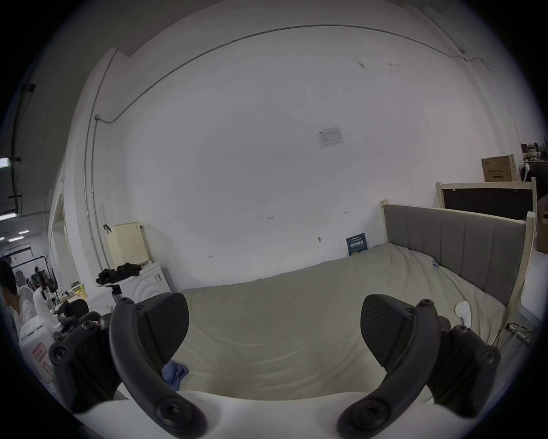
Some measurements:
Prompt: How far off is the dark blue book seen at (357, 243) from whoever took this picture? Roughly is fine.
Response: It's 1262mm away.

